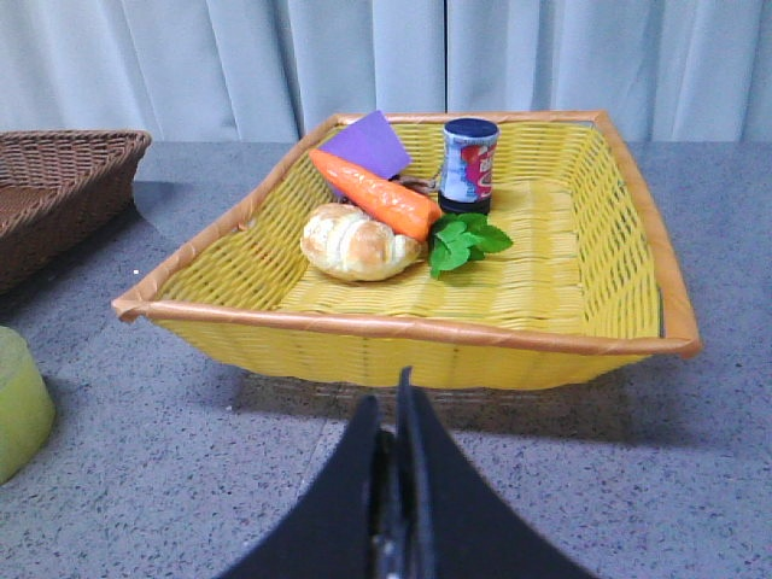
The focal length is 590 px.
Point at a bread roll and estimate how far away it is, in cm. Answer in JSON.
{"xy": [355, 247], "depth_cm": 42.5}
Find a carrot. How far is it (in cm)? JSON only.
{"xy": [408, 211], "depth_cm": 46.7}
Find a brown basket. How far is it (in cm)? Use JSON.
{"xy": [60, 171], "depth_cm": 65.8}
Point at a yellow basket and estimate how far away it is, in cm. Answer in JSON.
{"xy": [585, 298], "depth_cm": 40.9}
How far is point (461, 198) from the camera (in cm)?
52.7
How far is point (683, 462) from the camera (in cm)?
30.4
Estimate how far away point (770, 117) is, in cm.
67.6
